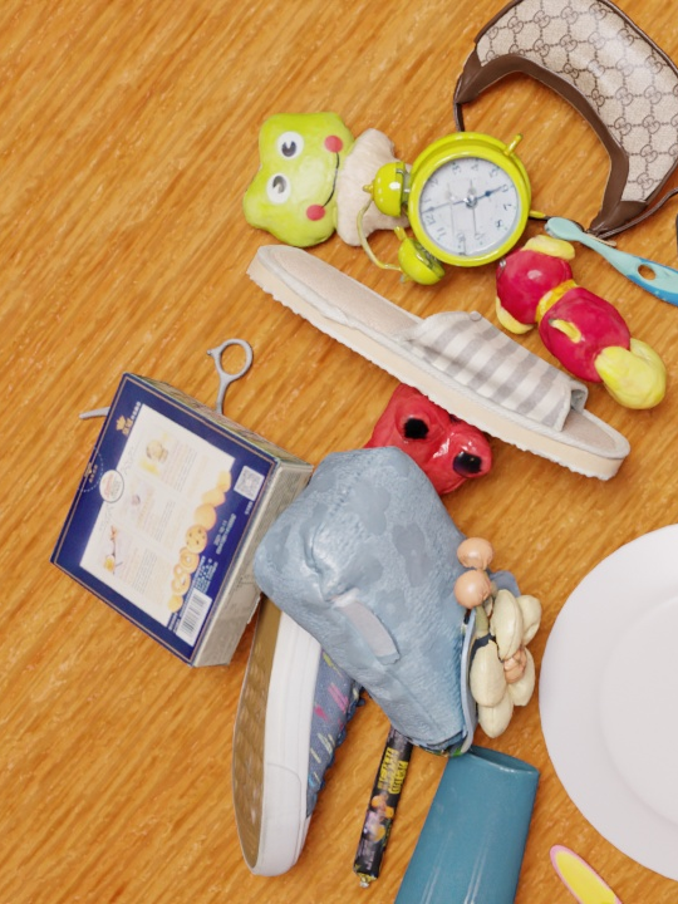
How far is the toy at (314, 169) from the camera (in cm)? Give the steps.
Edges: (245, 217), (405, 217)
Physical size across the view ≈ 10.7 cm
Size in the image = 405 − 245 = 160 px
Focal length ≈ 1150 px
Depth = focal length × physical size ÷ size in the image = 1150 × 10.7 ÷ 160 = 76.9 cm
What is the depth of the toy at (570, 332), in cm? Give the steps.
Edges: (517, 248), (644, 409)
Physical size across the view ≈ 12.9 cm
Size in the image = √((644 − 517)² + (409 − 248)²) = 205 px
Depth = focal length × physical size ÷ size in the image = 1150 × 12.9 ÷ 205 = 72.4 cm
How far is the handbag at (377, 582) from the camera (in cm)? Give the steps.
Edges: (273, 521), (475, 731)
Physical size across the view ≈ 17.3 cm
Size in the image = √((475 − 273)² + (731 − 521)²) = 291 px
Depth = focal length × physical size ÷ size in the image = 1150 × 17.3 ÷ 291 = 68.4 cm
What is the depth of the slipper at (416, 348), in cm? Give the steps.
Edges: (264, 247), (621, 466)
Physical size across the view ≈ 26.4 cm
Size in the image = √((621 − 264)² + (466 − 247)²) = 419 px
Depth = focal length × physical size ÷ size in the image = 1150 × 26.4 ÷ 419 = 72.5 cm
